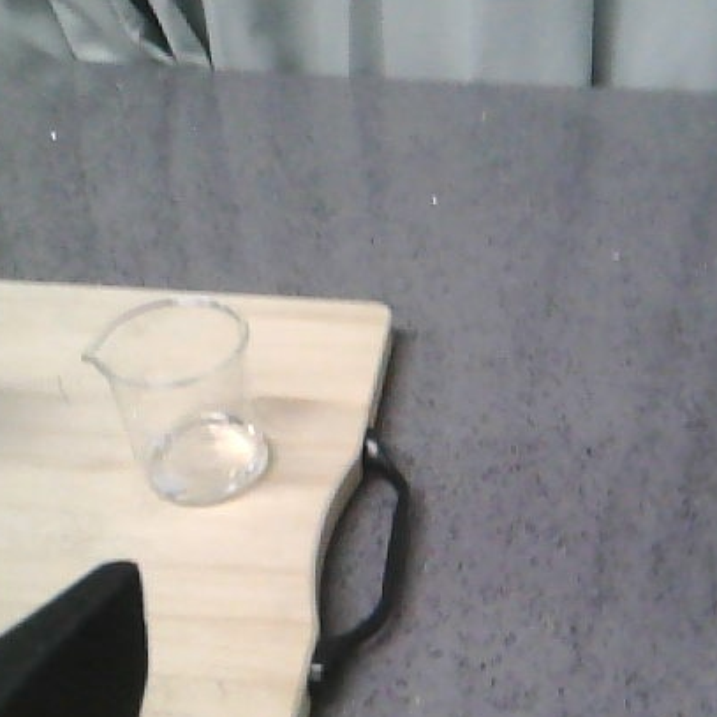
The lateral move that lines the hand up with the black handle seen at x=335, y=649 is 3.8 centimeters left.
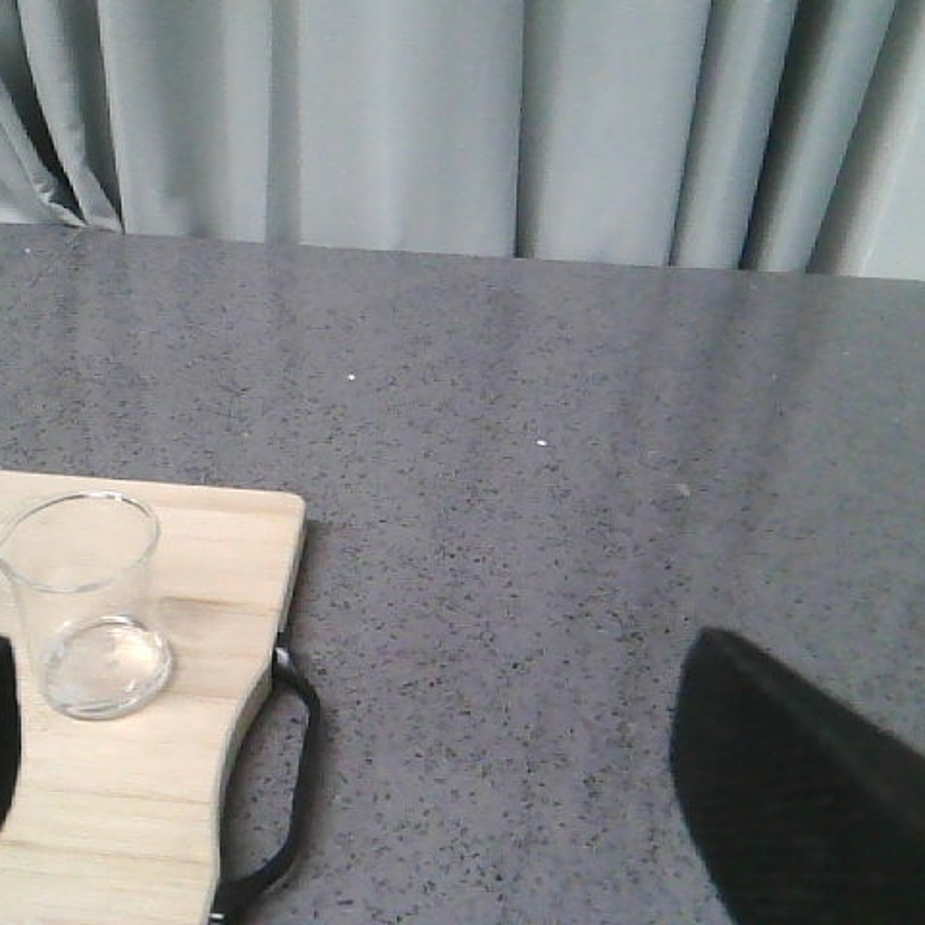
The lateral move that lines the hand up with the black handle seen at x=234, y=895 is 3.5 centimeters left.
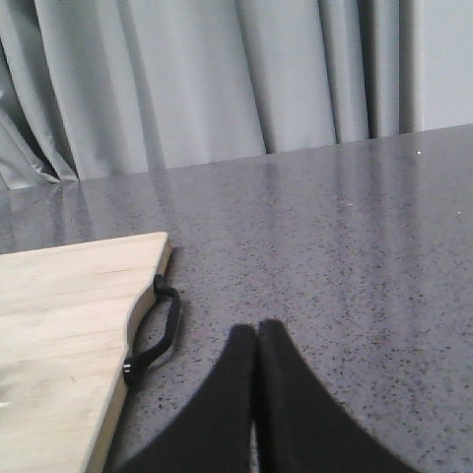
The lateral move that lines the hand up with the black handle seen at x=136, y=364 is 6.7 centimeters left.
